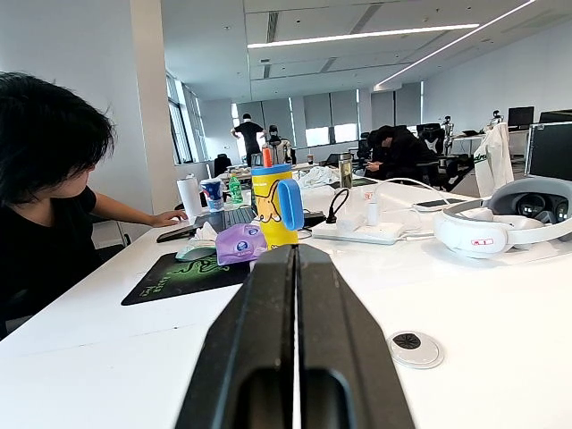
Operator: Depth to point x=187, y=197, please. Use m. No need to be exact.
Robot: Close to 1.21 m.
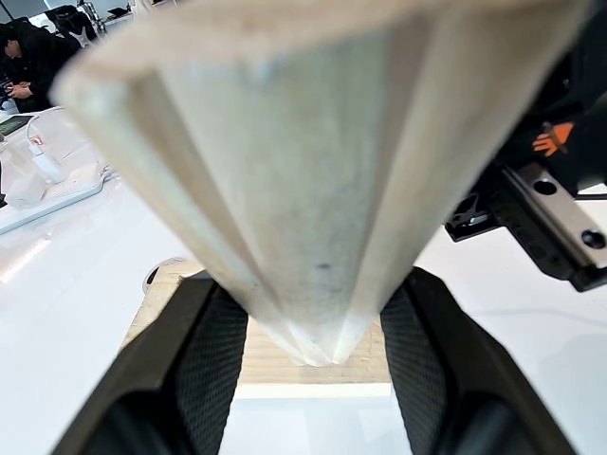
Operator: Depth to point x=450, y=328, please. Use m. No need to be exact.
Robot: Close to 0.06 m.
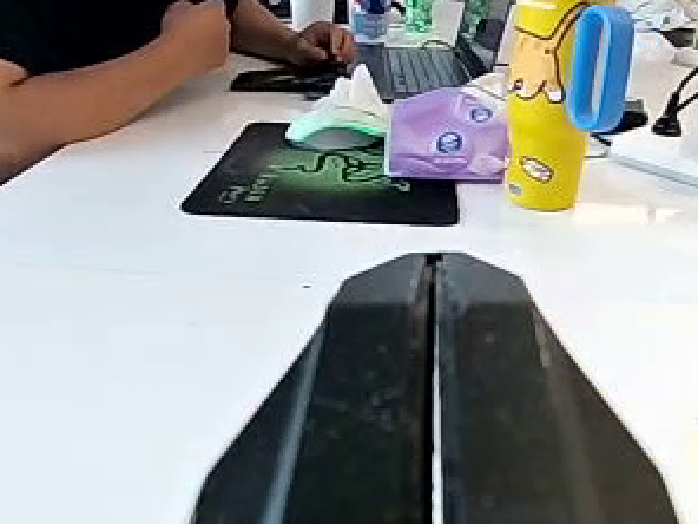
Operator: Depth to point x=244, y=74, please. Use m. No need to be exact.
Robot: Close to 1.04 m.
